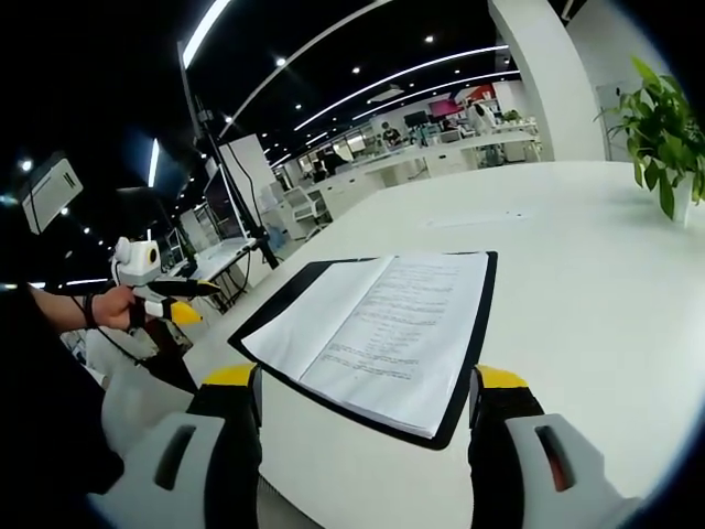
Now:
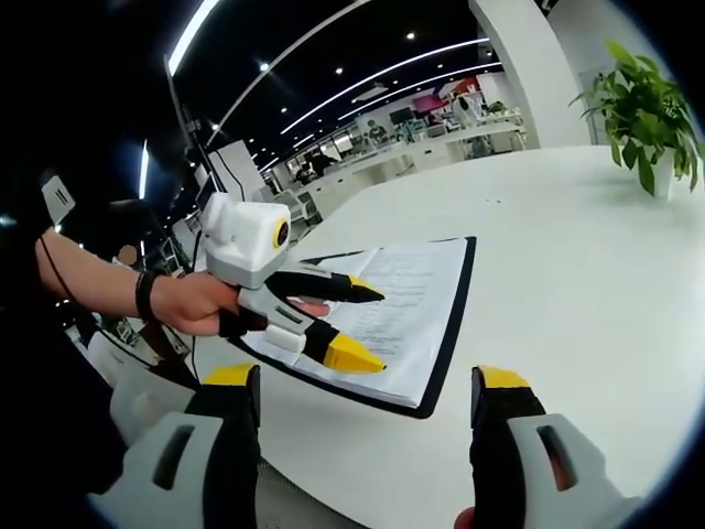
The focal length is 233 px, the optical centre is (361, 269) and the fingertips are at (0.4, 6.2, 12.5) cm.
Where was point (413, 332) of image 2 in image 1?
[431, 355]
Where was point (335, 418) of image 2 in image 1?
[344, 441]
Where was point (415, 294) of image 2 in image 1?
[433, 312]
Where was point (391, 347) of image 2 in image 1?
[407, 370]
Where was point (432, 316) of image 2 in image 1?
[451, 339]
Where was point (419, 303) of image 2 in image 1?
[437, 322]
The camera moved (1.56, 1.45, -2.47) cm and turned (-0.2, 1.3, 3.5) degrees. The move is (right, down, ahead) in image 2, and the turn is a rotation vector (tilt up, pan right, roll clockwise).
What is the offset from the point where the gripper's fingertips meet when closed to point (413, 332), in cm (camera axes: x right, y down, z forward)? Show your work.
Match in image 1: (431, 355)
Lens distortion: too large to triangulate
Depth ~ 25.9 cm
Right of the camera ~ 6.1 cm
Down from the camera ~ 7.4 cm
From the fingertips = (right, down, depth) - fingertips = (6.1, 7.4, 25.9) - (0.4, 6.2, 12.5) = (5.7, 1.2, 13.4) cm
Between the fingers? no
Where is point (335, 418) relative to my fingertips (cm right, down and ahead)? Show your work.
Match in image 1: (344, 441)
Lens distortion: too large to triangulate
Depth ~ 21.2 cm
Right of the camera ~ -2.8 cm
Down from the camera ~ 16.0 cm
From the fingertips = (right, down, depth) - fingertips = (-2.8, 16.0, 21.2) - (0.4, 6.2, 12.5) = (-3.2, 9.8, 8.7) cm
Between the fingers? no
